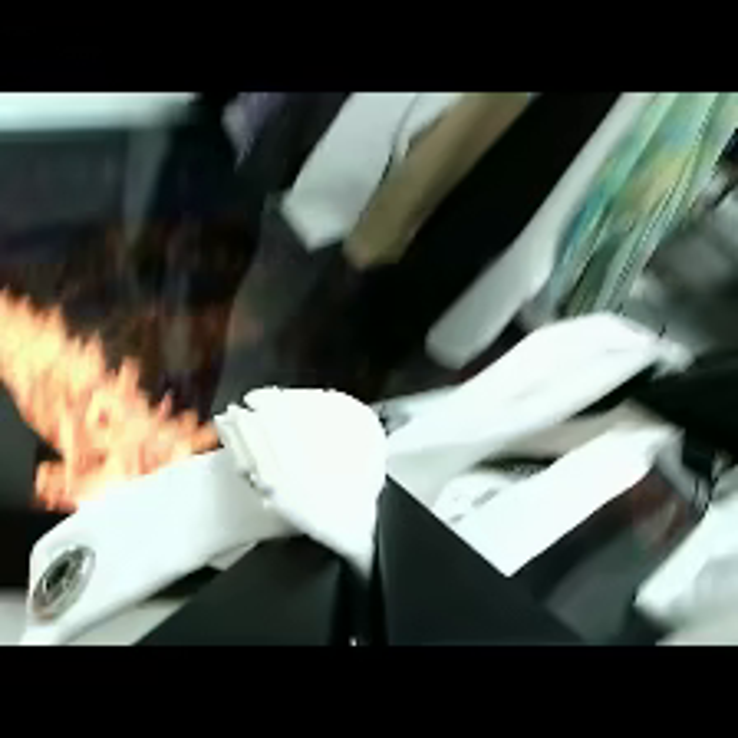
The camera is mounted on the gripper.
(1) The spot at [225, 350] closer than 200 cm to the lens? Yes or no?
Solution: Yes.
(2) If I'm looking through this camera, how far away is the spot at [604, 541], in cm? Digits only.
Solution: 91.5
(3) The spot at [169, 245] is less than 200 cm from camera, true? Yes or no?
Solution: Yes.
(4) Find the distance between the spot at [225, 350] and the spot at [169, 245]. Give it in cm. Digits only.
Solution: 15.4
